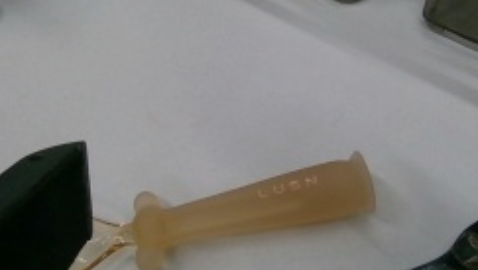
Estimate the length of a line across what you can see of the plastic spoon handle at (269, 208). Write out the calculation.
Physical size ≈ 7.8 cm
Opposite edges: (134, 234), (372, 189)
Apparent size = √((372 - 134)² + (234 - 189)²) = 242 px
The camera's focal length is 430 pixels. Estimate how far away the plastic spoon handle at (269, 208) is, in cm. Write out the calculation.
Depth = focal length · physical size / apparent size = 430 · 7.8 / 242 = 13.9 cm
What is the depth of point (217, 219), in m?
0.138
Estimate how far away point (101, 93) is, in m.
0.200
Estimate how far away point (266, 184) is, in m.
0.139
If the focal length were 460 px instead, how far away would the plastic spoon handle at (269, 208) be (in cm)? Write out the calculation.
Depth = focal length · physical size / apparent size = 460 · 7.8 / 242 = 14.8 cm
